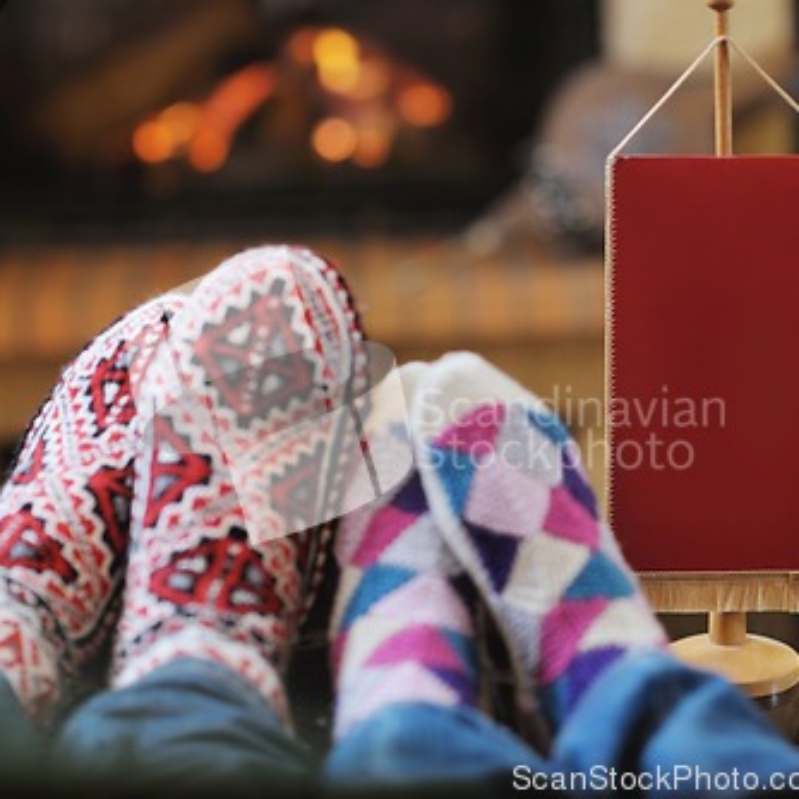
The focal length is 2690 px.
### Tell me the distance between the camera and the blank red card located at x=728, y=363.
about 155 centimeters

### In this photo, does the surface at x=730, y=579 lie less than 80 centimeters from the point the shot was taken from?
no

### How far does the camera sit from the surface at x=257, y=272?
about 158 centimeters

